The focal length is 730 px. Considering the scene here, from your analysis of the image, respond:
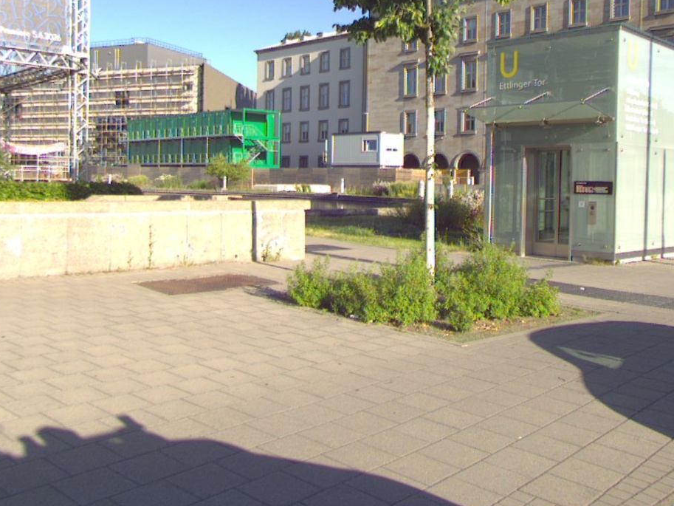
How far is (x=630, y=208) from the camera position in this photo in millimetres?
13761

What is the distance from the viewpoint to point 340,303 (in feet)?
25.6

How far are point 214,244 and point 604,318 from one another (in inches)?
218

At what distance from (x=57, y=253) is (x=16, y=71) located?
11551 mm

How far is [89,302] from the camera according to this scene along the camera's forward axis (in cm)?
751

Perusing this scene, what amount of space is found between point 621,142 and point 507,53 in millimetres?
3025

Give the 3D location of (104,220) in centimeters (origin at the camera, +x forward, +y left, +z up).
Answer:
(963, 310, 42)

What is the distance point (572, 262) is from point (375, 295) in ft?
22.5

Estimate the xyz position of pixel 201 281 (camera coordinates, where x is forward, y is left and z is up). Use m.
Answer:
(9.14, 1.69, -0.34)

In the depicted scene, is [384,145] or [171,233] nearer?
[171,233]

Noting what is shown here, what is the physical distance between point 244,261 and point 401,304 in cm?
428

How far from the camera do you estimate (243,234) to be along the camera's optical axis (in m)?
11.3

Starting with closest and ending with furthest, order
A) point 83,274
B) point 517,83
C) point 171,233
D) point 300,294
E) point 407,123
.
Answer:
point 300,294
point 83,274
point 171,233
point 517,83
point 407,123

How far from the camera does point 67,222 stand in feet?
30.5

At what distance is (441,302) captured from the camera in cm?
809

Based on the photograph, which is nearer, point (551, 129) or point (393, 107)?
point (551, 129)

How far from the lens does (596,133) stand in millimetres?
13732

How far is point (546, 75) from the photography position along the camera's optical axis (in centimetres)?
1431

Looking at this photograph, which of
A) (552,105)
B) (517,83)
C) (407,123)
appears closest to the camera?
(552,105)

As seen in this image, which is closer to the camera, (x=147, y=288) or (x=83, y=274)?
(x=147, y=288)

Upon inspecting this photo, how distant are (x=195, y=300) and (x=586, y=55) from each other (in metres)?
9.48

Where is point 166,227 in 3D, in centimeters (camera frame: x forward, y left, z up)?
(1033, 243, 35)

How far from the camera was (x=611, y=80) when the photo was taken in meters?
13.4
